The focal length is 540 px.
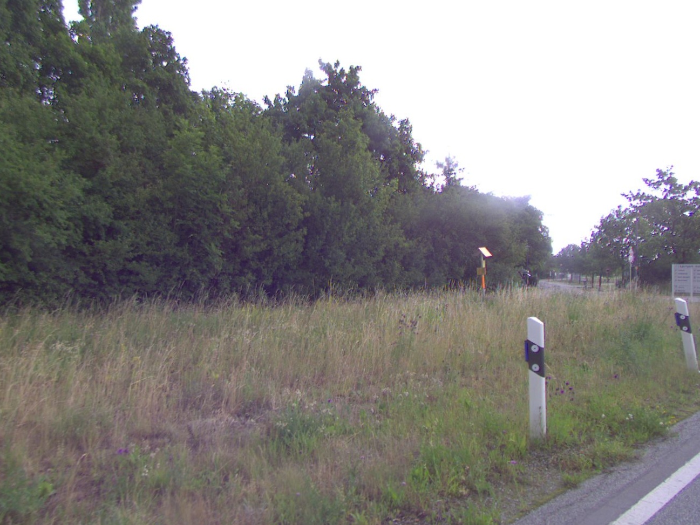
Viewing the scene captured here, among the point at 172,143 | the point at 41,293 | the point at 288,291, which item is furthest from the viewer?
the point at 288,291

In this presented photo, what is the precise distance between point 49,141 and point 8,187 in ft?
12.9

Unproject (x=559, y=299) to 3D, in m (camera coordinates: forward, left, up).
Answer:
(16.02, -5.97, -1.03)

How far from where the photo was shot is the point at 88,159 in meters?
12.9

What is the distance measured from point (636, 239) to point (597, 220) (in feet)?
12.4

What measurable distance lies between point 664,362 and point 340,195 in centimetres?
1006

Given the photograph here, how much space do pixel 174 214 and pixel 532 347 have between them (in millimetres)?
9316

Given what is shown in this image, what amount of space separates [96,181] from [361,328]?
7.47 meters

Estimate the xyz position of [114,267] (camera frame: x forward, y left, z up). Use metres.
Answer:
(12.99, 5.93, -0.11)

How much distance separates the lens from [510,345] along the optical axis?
958cm

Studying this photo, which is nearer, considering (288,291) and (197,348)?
(197,348)

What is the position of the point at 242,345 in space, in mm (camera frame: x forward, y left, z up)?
(7990, 1640, -1203)

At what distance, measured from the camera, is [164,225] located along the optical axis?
13375 mm

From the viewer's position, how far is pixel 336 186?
1662 centimetres

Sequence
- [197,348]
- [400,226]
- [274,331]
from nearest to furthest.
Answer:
[197,348] < [274,331] < [400,226]

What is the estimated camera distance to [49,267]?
11131mm

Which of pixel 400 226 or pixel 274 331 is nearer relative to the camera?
pixel 274 331

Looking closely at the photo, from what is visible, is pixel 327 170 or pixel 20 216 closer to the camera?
pixel 20 216

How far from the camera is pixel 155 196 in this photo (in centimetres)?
1318

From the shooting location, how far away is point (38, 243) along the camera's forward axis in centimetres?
1012

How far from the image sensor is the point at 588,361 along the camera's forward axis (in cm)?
829

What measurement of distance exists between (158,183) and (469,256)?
13007 mm

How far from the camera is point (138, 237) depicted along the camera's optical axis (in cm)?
1263
